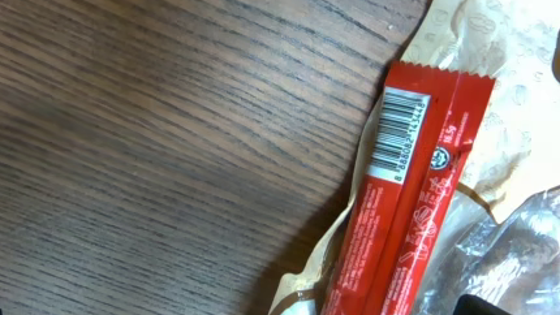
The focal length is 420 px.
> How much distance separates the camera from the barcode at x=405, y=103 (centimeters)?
The barcode at x=405, y=103 sits about 14.9 centimeters away.
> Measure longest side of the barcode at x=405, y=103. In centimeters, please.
About 3.2 centimeters, I think.
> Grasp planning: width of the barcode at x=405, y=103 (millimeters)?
Probably around 13 millimeters.
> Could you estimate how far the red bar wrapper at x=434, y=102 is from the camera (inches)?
That's 5.7 inches.
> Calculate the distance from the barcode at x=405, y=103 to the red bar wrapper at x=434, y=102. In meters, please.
My estimate is 0.009 meters.
